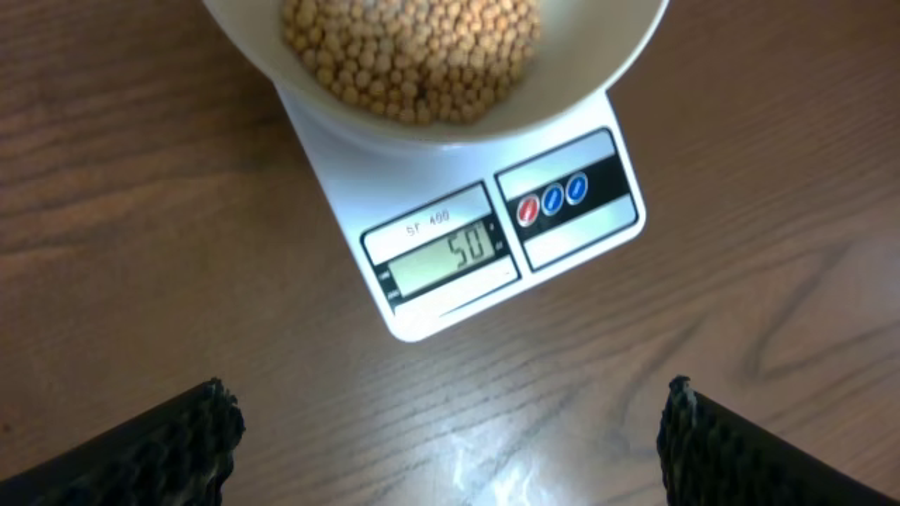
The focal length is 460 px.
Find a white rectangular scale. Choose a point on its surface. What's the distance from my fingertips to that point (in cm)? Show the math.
Where the fingertips would meet: pixel (448, 415), depth ≈ 9.5 cm
White rectangular scale: pixel (470, 219), depth ≈ 23.1 cm
Ahead = object depth - fingertip depth = 23.1 - 9.5 = 13.6 cm
Right of the fingertips ≈ 0.9 cm
Down from the fingertips ≈ -5.1 cm
Straight-line distance = √(ahead² + right² + down²) = √(13.6² + 0.9² + (-5.1)²) = 14.6 cm
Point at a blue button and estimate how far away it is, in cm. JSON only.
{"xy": [577, 187], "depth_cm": 23.9}
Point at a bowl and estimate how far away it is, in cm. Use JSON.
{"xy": [598, 30], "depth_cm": 18.1}
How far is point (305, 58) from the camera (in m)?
0.193
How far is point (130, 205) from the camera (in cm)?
22.5
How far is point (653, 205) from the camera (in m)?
0.266
